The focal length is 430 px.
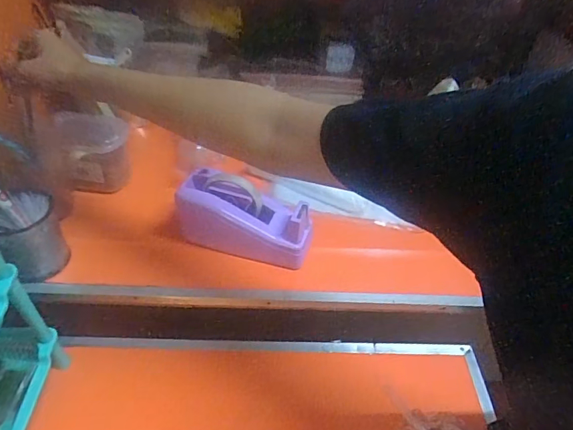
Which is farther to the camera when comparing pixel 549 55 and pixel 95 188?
pixel 549 55

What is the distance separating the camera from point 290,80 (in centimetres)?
93.6

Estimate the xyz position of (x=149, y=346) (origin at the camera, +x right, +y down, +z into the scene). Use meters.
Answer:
(-0.202, 0.195, 0.631)

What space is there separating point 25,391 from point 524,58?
0.970 m

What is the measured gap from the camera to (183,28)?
0.886 metres

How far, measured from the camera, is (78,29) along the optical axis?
0.762 m

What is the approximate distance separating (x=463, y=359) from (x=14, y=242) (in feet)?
2.094

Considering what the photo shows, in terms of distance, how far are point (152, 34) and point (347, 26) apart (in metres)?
0.401

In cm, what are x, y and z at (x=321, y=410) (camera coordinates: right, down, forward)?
(4.8, 26.7, 58.2)

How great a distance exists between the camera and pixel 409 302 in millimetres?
596

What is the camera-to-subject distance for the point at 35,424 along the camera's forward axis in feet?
1.760

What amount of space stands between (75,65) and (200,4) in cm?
40.4

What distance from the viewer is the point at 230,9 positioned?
2.729 feet

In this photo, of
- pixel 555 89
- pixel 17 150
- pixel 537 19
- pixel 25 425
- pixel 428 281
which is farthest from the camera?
pixel 555 89

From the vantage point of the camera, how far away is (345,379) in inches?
23.98

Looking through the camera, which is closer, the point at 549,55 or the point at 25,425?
the point at 25,425

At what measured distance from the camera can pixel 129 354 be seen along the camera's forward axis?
61.8cm

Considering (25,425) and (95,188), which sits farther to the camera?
(95,188)

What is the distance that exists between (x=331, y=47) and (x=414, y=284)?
0.537 m

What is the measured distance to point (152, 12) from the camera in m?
0.817

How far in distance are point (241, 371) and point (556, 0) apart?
78.5 centimetres

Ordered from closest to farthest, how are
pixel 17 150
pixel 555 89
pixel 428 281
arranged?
pixel 17 150 < pixel 428 281 < pixel 555 89

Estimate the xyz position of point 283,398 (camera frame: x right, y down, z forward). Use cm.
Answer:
(-0.4, 25.3, 58.9)
